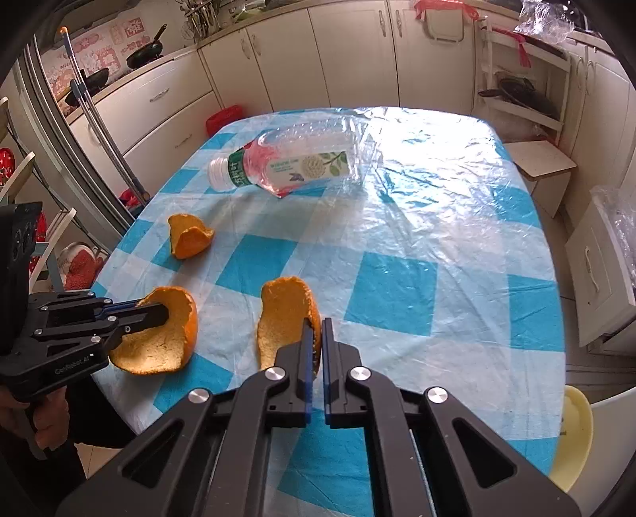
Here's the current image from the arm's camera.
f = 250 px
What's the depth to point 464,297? Point 464,297 sits about 139 millimeters away.
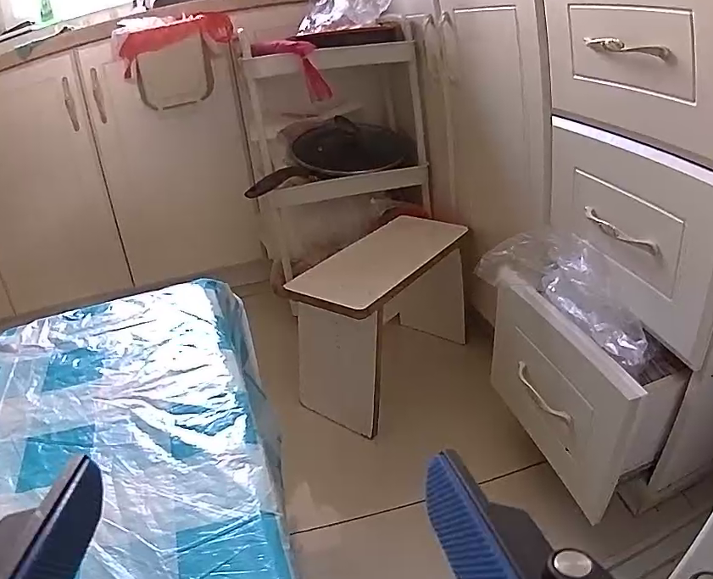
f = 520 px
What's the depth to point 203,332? Point 203,332 sits about 417 millimeters away.
